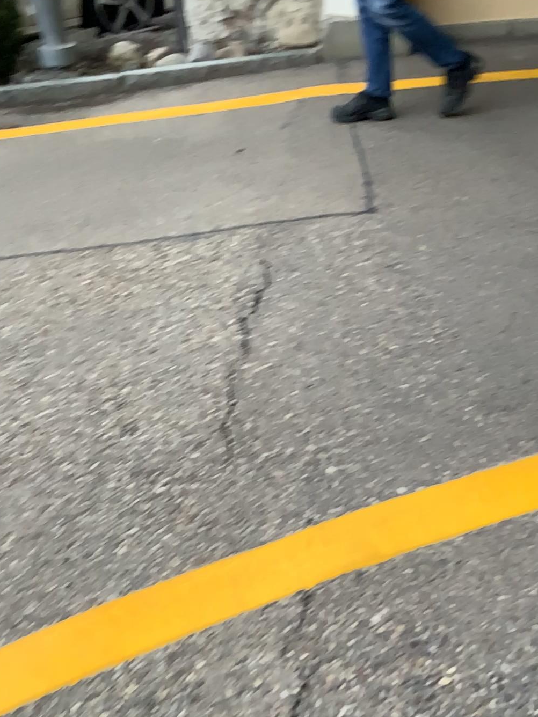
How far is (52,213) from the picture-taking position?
3.60 metres

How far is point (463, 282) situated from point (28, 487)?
141 cm

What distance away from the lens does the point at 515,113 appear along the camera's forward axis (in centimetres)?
394

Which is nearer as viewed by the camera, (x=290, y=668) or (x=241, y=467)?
(x=290, y=668)

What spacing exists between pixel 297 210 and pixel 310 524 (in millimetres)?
1677

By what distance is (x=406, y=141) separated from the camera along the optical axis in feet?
12.2

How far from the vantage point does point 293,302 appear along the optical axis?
262cm

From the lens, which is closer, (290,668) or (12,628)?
(290,668)

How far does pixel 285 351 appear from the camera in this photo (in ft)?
7.87

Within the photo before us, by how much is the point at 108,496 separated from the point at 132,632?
1.40 feet

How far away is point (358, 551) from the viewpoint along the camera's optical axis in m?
1.74

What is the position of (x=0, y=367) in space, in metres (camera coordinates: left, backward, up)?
(0.80, -2.56, -0.03)

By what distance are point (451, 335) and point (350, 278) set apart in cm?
47

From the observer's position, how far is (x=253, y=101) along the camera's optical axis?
4588 mm

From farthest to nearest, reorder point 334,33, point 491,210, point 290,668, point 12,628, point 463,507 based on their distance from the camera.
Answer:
point 334,33 → point 491,210 → point 463,507 → point 12,628 → point 290,668

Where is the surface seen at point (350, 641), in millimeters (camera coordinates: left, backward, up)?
(-150, -1554, -519)

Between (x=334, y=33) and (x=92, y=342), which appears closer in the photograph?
(x=92, y=342)

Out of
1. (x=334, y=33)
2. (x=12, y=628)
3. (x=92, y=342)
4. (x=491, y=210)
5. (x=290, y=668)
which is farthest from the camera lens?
(x=334, y=33)

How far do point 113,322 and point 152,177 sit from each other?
4.30ft

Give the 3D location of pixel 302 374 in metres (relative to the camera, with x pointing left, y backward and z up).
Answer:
(-0.09, -2.29, -0.04)

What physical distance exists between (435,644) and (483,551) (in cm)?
25

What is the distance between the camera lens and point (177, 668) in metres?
1.56

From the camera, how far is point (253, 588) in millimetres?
1698
